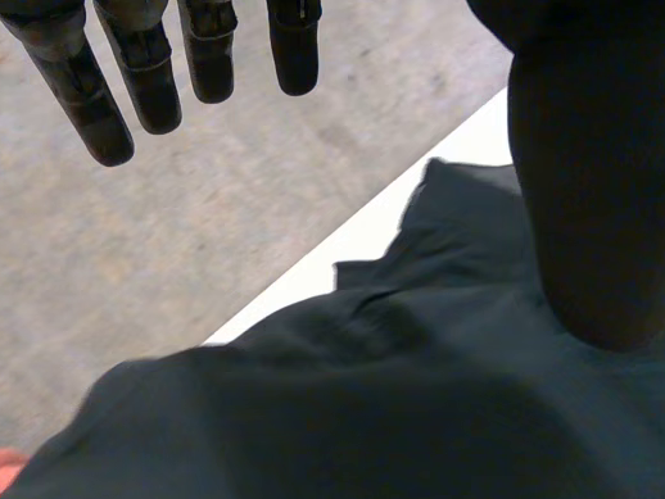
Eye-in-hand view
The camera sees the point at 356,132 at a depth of 71.7 centimetres.
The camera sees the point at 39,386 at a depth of 58.8 centimetres.
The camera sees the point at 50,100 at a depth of 56.9 centimetres.
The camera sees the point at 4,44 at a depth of 54.8 centimetres.
